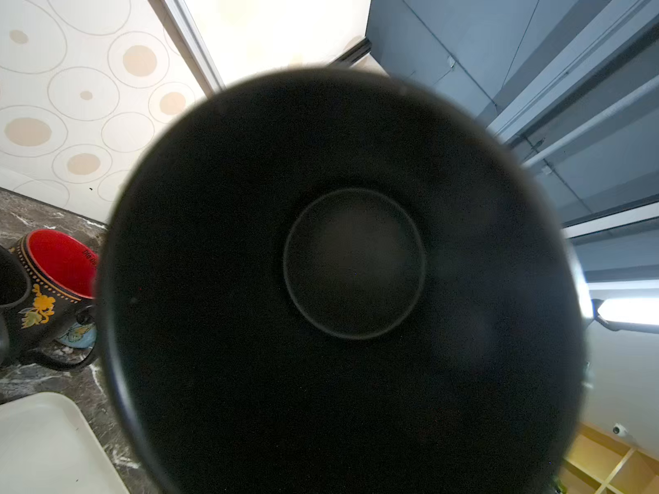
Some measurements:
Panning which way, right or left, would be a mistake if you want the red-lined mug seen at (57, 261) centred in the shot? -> Right
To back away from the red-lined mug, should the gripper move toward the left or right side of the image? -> Right
